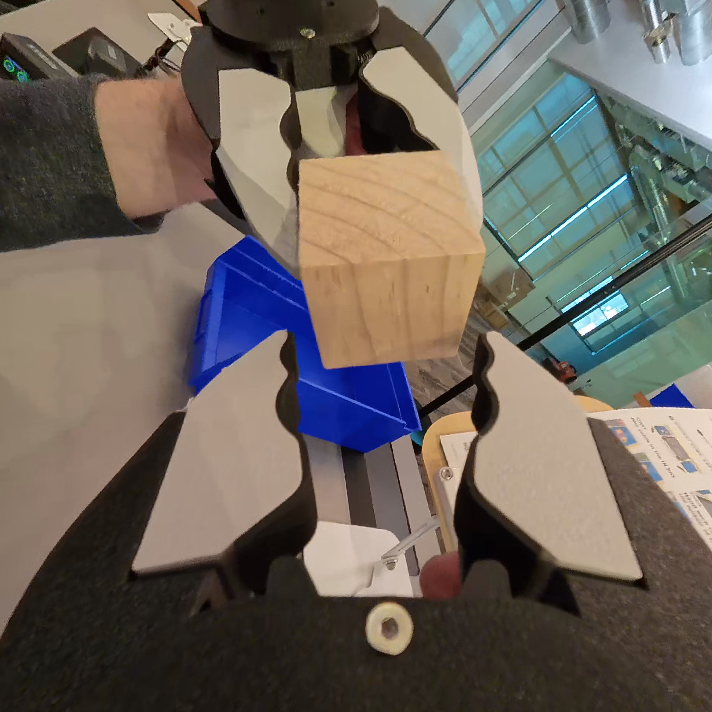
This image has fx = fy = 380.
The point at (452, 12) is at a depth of 4.21 m.
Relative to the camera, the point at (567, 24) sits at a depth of 4.07 m.
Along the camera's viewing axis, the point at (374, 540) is 0.48 m out.
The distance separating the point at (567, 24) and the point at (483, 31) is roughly 0.89 m.
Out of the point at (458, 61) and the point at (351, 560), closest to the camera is the point at (351, 560).
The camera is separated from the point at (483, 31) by 4.35 m.
